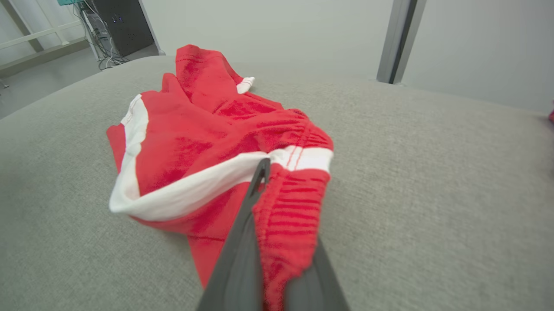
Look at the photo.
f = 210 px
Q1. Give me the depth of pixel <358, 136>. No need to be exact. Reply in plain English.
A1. Pixel <358, 136> has a depth from the camera of 22 cm.

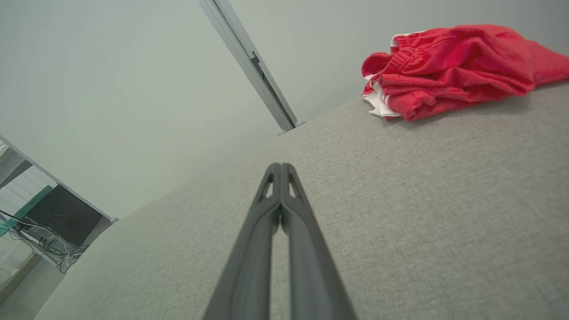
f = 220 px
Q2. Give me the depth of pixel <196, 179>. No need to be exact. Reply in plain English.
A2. Pixel <196, 179> has a depth from the camera of 51 cm.

